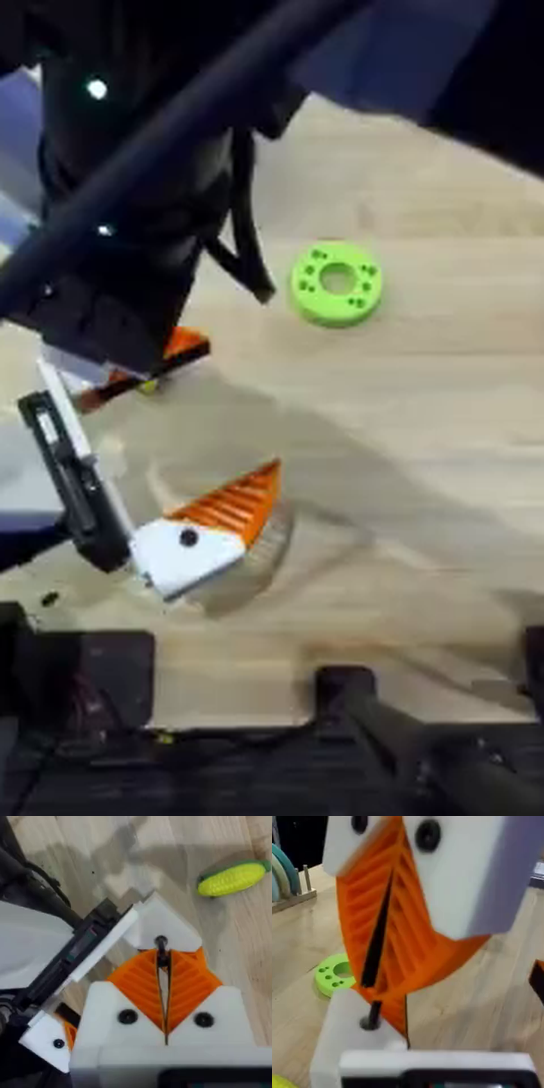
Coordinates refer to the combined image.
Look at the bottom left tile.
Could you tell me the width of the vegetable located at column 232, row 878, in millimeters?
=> 32 millimeters
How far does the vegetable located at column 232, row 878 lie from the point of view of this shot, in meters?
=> 0.340 meters
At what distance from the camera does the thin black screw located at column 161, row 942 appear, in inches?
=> 8.1 inches
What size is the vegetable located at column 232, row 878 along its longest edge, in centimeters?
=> 9.4 centimeters
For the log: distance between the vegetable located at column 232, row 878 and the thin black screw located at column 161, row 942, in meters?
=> 0.182 meters
